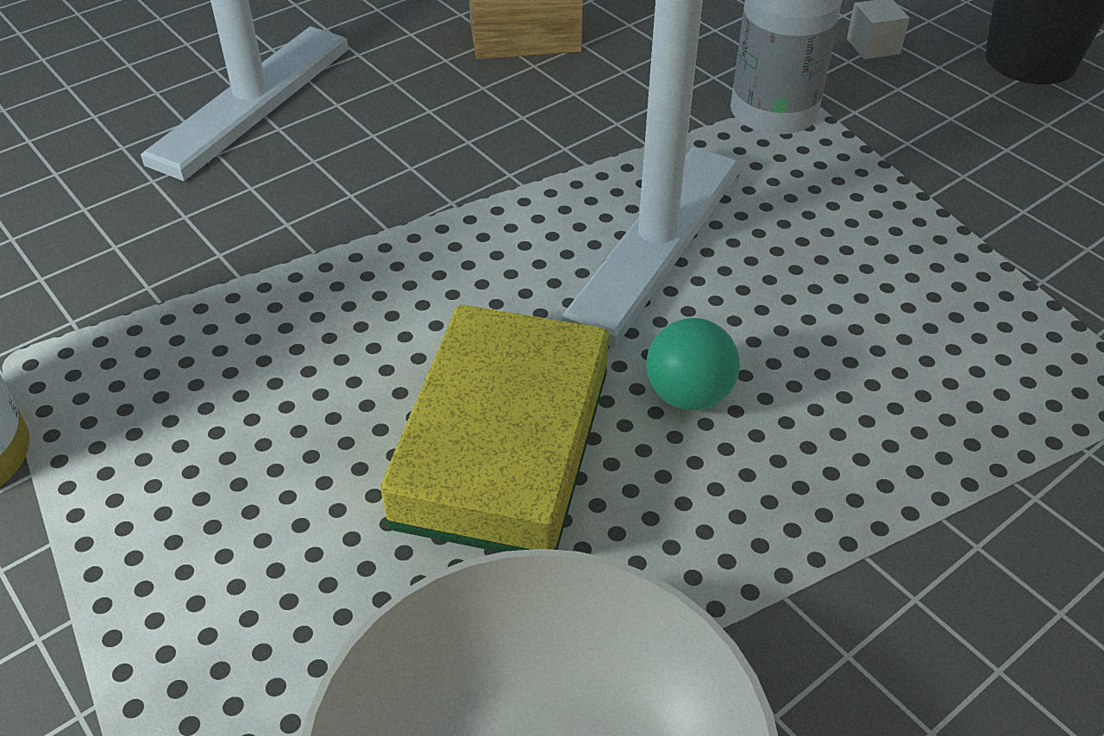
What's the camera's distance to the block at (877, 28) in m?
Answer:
0.726 meters.
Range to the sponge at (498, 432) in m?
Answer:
0.484 meters.
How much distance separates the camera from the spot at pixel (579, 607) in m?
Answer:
0.435 meters.
